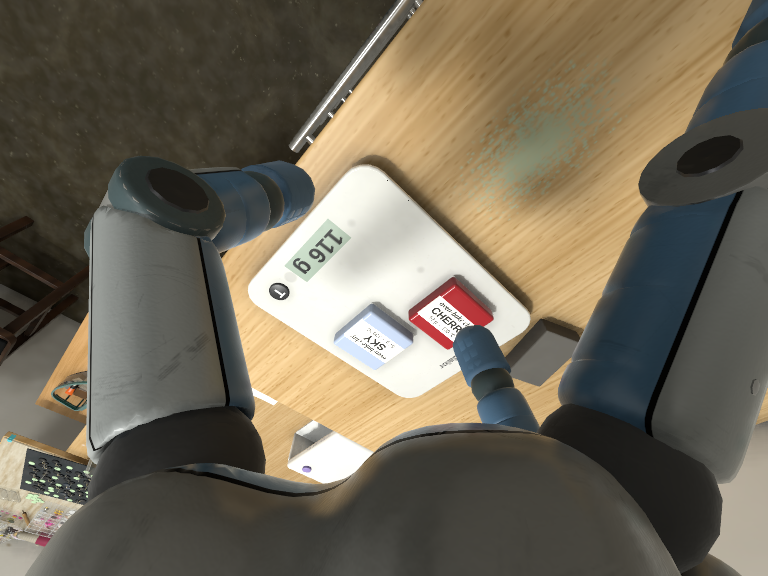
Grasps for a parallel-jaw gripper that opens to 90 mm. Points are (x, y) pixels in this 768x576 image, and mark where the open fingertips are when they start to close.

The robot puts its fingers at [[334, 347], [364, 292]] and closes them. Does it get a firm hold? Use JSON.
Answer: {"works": false, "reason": "slips"}

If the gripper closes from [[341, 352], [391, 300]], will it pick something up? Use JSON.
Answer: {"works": true}

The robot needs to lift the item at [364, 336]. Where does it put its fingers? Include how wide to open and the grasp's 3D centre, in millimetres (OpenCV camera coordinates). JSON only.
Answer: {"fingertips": [[342, 312], [402, 354]], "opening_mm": 77, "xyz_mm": [-10, 44, 334]}

